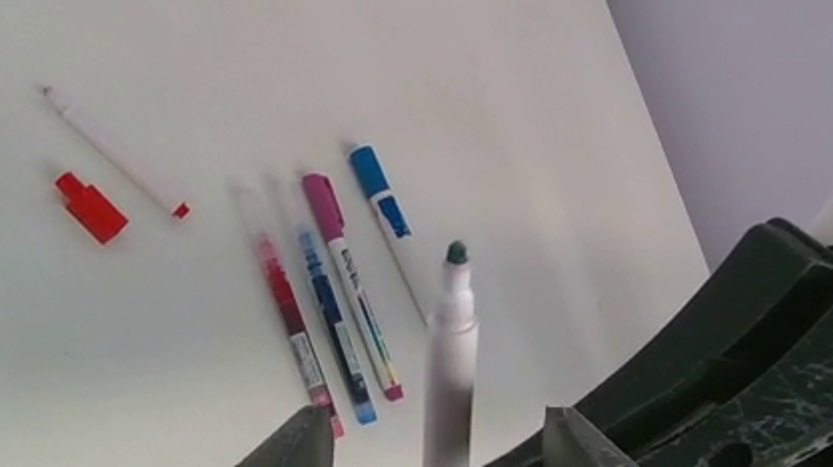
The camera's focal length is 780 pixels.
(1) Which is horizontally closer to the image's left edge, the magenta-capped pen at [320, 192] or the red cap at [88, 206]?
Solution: the red cap
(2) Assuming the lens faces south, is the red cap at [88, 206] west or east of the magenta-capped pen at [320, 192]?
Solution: east
